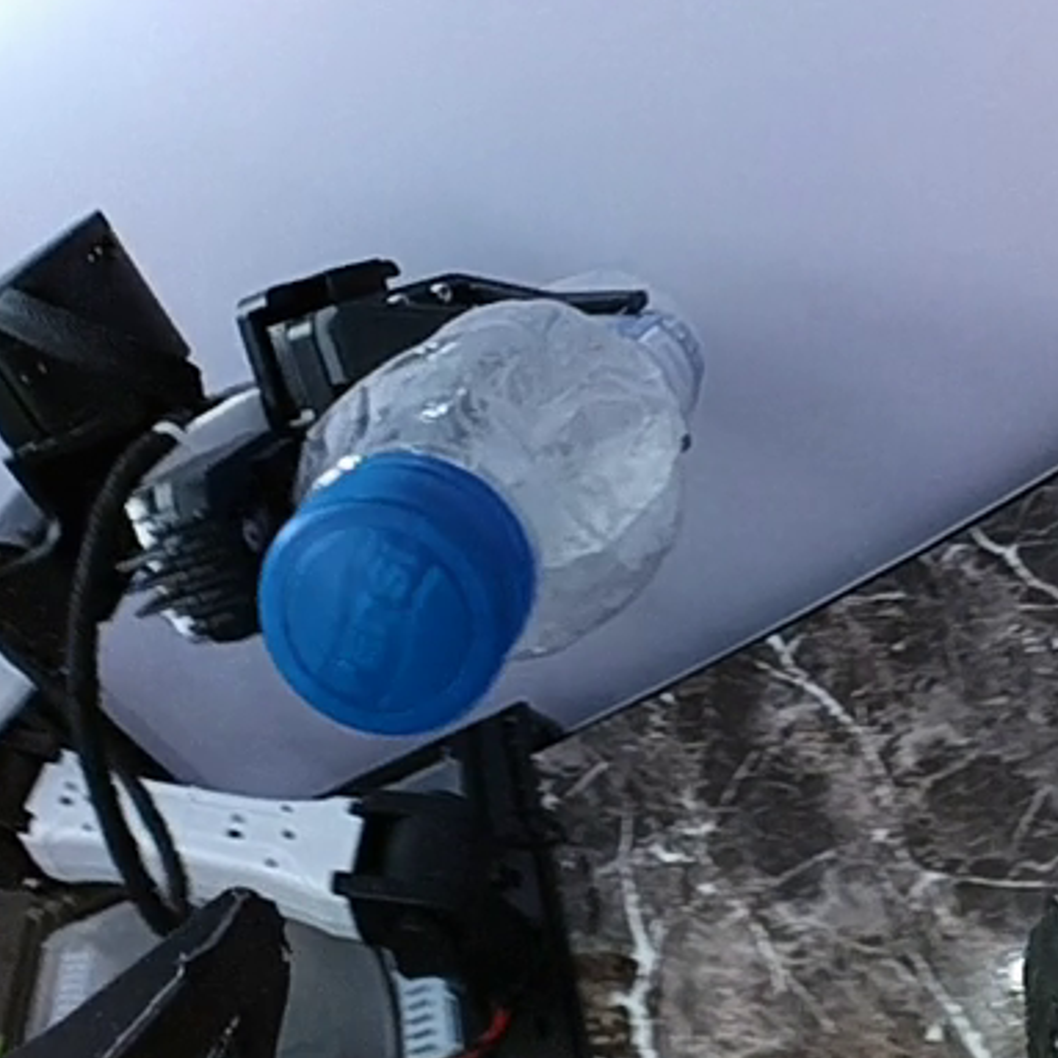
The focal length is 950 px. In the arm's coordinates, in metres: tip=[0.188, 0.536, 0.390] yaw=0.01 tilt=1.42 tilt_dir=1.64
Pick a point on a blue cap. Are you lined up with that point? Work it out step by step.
Blue cap: at (396, 584)
Where the gripper would land if it went straight down: below the picture
Error right in the picture ≈ -0.012 m
Error up in the picture ≈ 0.026 m
Picture right, in the arm's axes = (cos(yaw), sin(yaw)) = (cos(0.01), sin(0.01)) = (1.000, 0.010)
Picture up, in the arm's axes = (-sin(yaw), cos(yaw)) = (-0.010, 1.000)
Move = error right × picture right + error up × picture up = -0.012 × (1.000, 0.010) + 0.026 × (-0.010, 1.000) = (-0.012, 0.026) m
Target = tip + move = (0.188, 0.536) + (-0.012, 0.026) = (0.176, 0.562) m
Length of the move = √((-0.012)² + 0.026²) = 0.029 m
Lined up (within 0.02 m)? 0.029 ≥ 0.02, so no
